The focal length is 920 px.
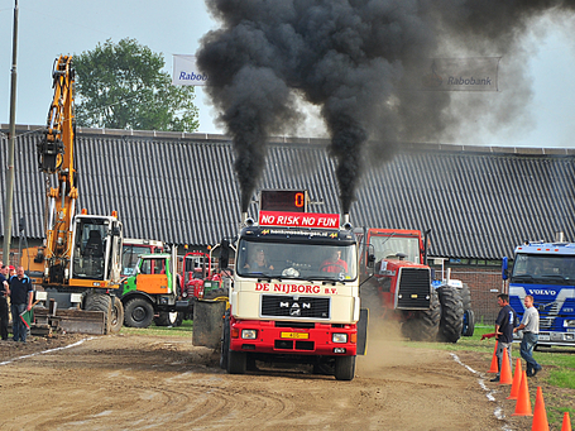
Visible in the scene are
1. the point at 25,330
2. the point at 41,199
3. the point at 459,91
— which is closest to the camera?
the point at 25,330

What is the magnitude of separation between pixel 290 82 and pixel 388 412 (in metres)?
11.2

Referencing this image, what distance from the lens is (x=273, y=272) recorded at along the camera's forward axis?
15.9 metres

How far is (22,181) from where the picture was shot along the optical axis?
1728 inches

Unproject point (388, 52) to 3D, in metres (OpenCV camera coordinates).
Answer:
(2.42, -3.91, 22.06)

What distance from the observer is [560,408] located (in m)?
14.0

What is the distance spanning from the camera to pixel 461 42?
75.8ft

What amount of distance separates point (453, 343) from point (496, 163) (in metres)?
23.3

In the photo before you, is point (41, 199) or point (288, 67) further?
point (41, 199)

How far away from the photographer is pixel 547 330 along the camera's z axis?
25.6m

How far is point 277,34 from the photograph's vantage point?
21875 mm

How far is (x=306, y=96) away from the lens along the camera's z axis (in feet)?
73.9

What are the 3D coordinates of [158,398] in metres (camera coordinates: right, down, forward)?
(-1.85, 2.63, 13.11)

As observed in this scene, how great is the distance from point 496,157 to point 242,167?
30394 millimetres

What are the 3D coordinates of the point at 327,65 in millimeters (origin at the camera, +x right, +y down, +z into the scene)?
(943, -3514, 21456)

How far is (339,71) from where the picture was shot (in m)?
21.5

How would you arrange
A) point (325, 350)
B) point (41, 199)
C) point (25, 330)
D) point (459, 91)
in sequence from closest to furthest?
point (325, 350), point (25, 330), point (459, 91), point (41, 199)

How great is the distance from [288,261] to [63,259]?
11210 millimetres

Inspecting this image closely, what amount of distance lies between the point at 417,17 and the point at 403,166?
84.1 ft

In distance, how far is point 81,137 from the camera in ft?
152

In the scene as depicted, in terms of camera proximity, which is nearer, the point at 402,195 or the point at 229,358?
the point at 229,358

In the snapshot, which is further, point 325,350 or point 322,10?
point 322,10

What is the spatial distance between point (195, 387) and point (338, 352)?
269 cm
